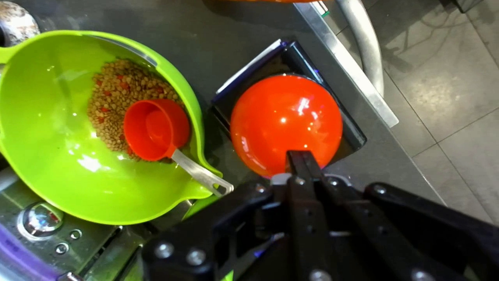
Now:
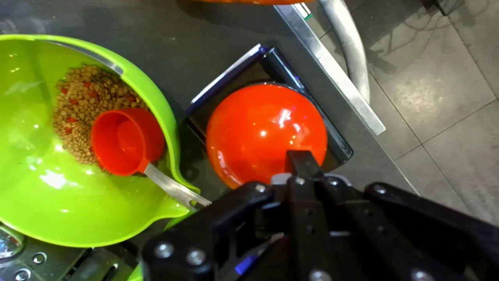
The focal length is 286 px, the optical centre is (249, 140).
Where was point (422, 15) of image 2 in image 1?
[439, 12]
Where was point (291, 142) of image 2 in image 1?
[308, 128]
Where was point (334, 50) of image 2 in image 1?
[349, 47]
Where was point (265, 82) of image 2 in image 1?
[285, 74]
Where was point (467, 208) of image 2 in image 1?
[483, 208]
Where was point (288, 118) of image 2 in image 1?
[307, 106]
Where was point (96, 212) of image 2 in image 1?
[126, 194]
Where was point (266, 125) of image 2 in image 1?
[286, 112]
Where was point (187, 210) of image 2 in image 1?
[210, 192]
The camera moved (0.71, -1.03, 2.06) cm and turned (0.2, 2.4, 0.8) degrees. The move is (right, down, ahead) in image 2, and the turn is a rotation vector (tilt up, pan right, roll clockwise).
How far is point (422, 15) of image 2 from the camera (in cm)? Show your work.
In image 1: (439, 12)
Lens distortion: small
Without the rotation = (439, 12) rotated by (-0.2, -2.4, -0.8) degrees = (420, 14)
Disparity in x = 420 - 422 = -2 px, too small to triangulate
Depth ~ 102.0 cm
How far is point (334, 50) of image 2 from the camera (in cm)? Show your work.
In image 1: (349, 47)
Lens distortion: small
Without the rotation = (349, 47) rotated by (-0.2, -2.4, -0.8) degrees = (334, 48)
Disparity in y = 48 - 50 = -2 px, too small to triangulate
Depth ~ 109.4 cm
